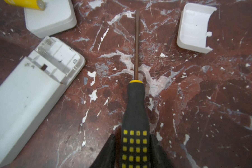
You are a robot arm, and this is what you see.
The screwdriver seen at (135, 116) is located 2.8 centimetres from the end effector's fingertips.
